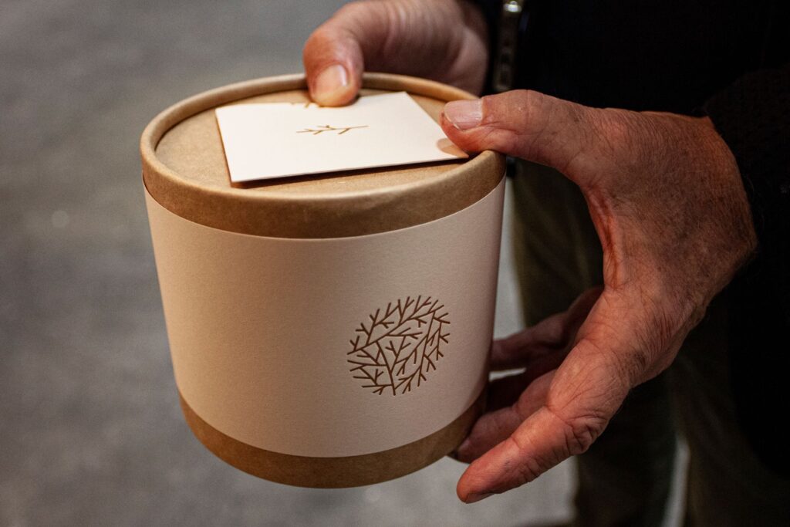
With the kraft paper lid at pixel (305, 197) as zero, what's the depth of point (714, 49)?
156 mm
depth of point (372, 319)
413 mm
Tell me how far it is between the white card at pixel (329, 136) and the cylindrical container at pixel (325, 298).
87 mm
